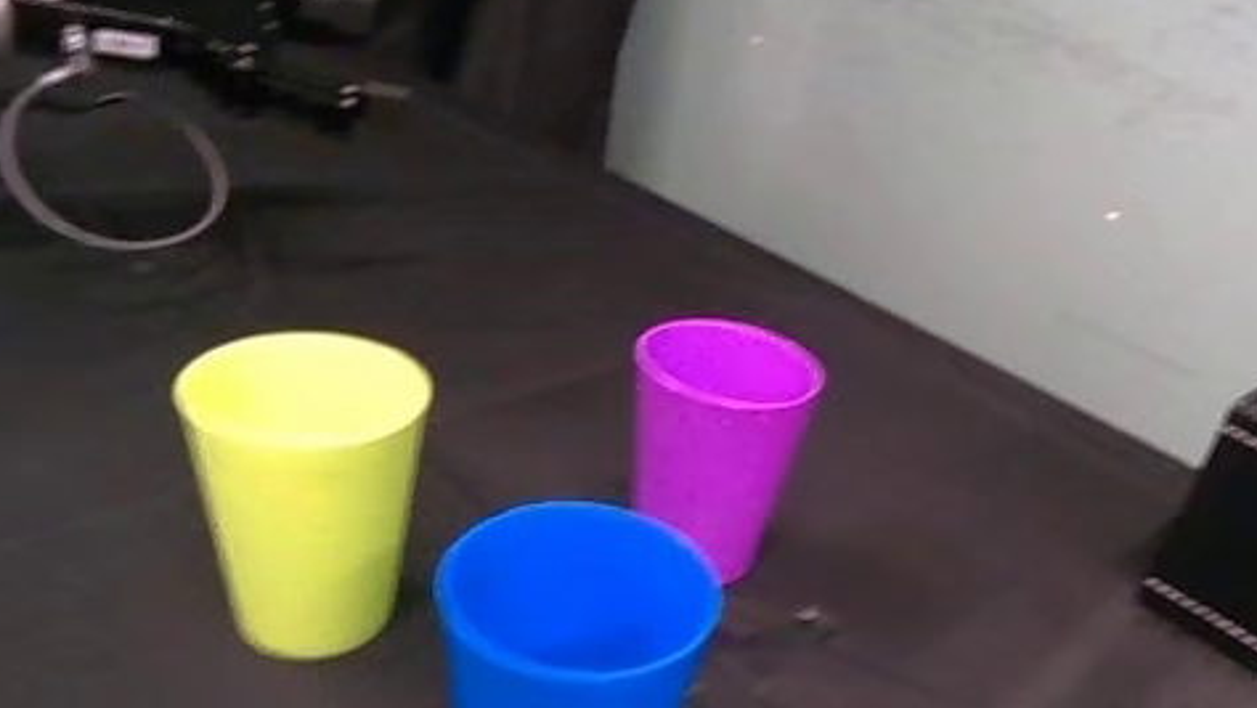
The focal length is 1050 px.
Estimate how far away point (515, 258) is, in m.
0.605
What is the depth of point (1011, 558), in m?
0.443
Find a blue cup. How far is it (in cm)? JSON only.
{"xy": [579, 605], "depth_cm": 28.3}
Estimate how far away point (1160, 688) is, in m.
0.389
